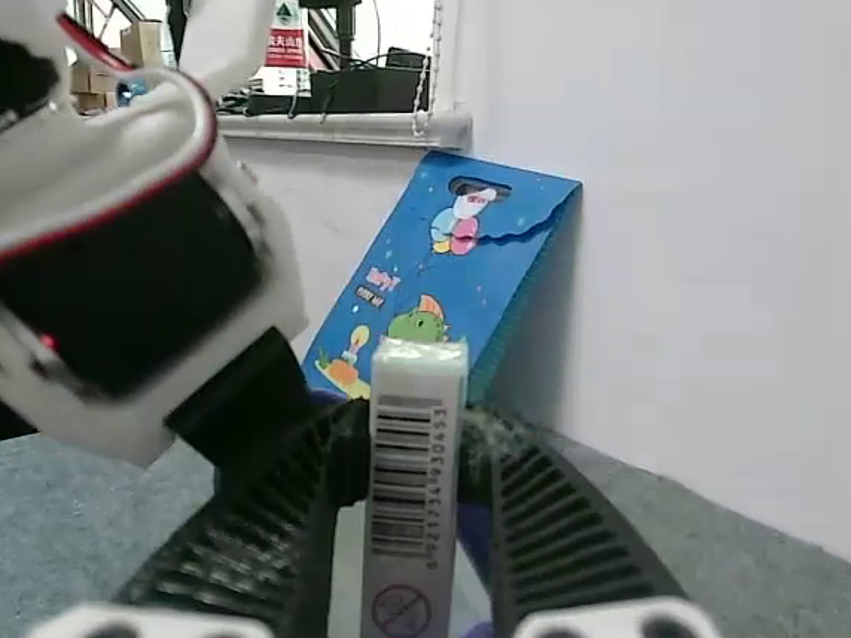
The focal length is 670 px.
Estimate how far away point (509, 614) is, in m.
0.077
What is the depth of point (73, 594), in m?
0.365
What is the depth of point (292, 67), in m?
0.912
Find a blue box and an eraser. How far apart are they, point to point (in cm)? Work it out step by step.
Blue box: pixel (457, 287), depth ≈ 56.1 cm
Eraser: pixel (409, 494), depth ≈ 11.7 cm
Offset across the image ≈ 3.6 cm
Depth offset = 56.1 - 11.7 = 44.4 cm
Straight-line distance = sqrt(offset across the image^2 + depth offset^2) = sqrt(3.6^2 + 44.4^2) = 44.5 cm
